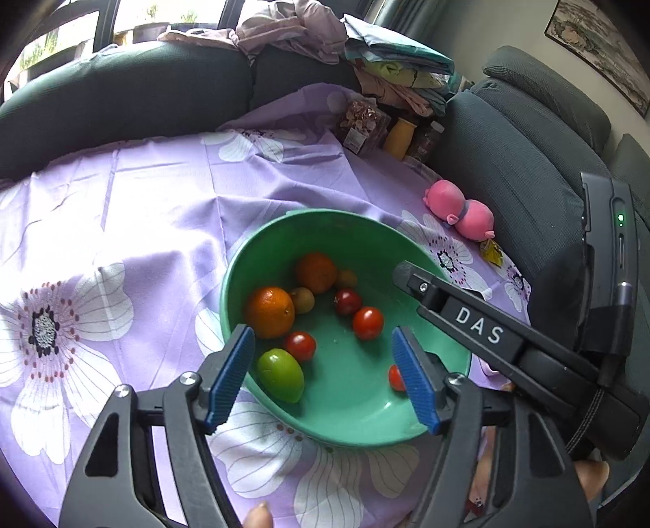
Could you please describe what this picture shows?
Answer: A black gripper with blue pads reaches over a green bowl of small fruits and tomatoes on a purple floral cloth, with dark sofa cushions, folded fabrics and a pink toy around it.
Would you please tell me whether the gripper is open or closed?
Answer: It is open.
The green bowl at (x=345, y=227) or the pink plush toy at (x=461, y=209), which one's closer?
Answer: The green bowl.
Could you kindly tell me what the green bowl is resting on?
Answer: The green bowl is on a purple cloth with white flowers.
